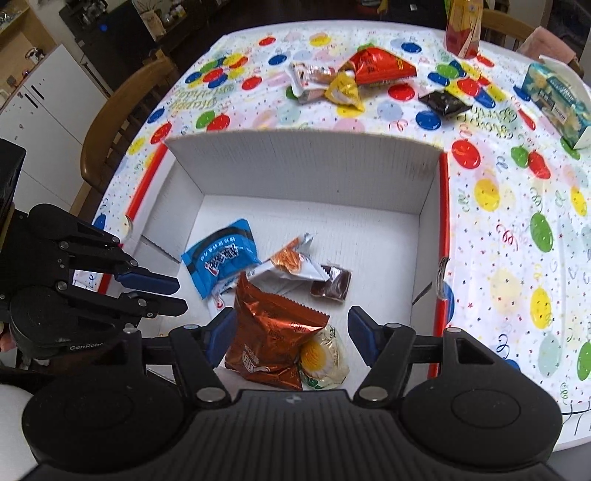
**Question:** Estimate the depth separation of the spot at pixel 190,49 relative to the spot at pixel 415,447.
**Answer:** 206.8 centimetres

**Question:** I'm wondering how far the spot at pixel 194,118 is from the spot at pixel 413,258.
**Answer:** 41.8 centimetres

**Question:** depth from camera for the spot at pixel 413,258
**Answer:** 26.9 centimetres

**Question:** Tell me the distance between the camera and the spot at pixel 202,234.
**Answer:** 33.3 centimetres

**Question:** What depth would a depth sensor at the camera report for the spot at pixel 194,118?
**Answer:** 43.3 centimetres

